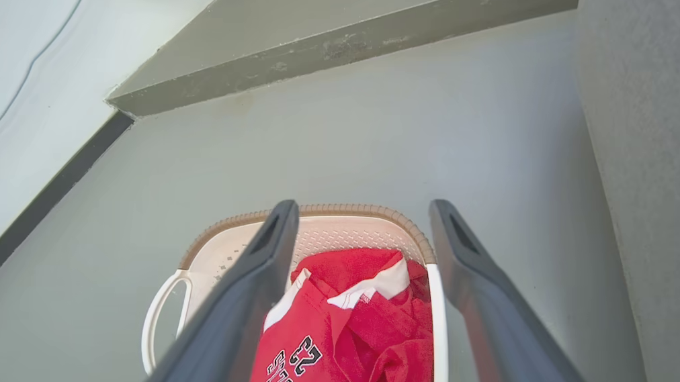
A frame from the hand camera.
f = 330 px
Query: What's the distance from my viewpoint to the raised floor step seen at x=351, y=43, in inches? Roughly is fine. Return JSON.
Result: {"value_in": 21}
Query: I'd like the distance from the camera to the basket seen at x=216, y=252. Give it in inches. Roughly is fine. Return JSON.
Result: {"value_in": 15}
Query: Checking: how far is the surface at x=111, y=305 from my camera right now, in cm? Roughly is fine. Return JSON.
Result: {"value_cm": 58}
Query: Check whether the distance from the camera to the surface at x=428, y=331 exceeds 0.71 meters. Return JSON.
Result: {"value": false}
